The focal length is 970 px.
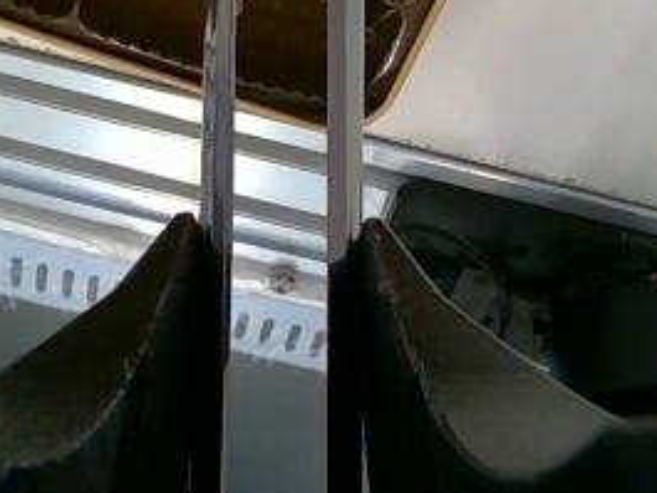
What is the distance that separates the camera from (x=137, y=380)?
0.084 m

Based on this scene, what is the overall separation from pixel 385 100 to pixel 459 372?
0.608ft

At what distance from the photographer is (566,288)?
37.1 cm

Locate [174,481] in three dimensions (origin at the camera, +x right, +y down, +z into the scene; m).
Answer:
(-0.015, 0.022, 0.097)

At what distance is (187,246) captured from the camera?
12.4cm

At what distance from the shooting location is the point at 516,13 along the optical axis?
0.308m

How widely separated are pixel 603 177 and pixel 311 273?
0.118 m

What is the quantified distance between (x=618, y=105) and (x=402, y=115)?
7.3 cm

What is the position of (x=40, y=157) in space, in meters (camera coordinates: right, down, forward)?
(-0.110, -0.034, 0.367)

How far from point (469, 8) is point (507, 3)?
1.2 centimetres

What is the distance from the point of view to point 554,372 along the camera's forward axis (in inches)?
14.44

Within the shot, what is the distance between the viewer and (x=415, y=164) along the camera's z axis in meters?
0.355

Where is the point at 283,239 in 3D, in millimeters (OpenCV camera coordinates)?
(-18, -4, 383)

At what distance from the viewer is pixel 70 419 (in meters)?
0.073

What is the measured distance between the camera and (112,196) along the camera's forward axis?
14.87 inches

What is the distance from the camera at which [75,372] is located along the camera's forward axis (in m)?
0.086
